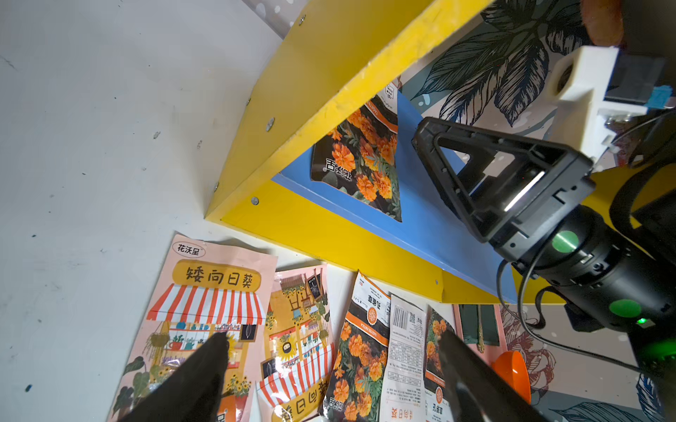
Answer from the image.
- Distance the end effector must still advance to draw level with the marigold packet at (355,384)?
- About 12.1 centimeters, forward only.
- Is the marigold packet at (355,384) positioned to the left or right of the gripper in this frame?
- I'd say right.
- If I want the jaws centered on the marigold packet at (355,384) vertically in the wrist view, how far up or down do I go?
- 25.8 centimeters down in the tool frame.
